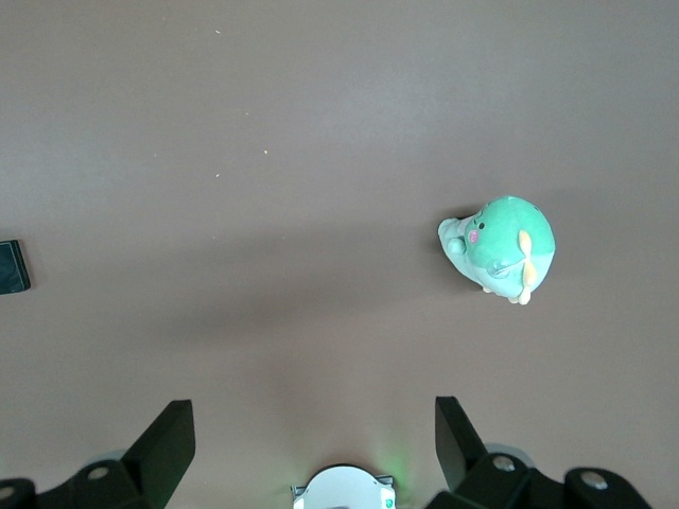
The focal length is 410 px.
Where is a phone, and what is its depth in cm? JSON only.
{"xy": [12, 266], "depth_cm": 64.4}
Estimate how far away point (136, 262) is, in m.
0.657
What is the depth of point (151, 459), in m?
0.116
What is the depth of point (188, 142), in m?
0.614
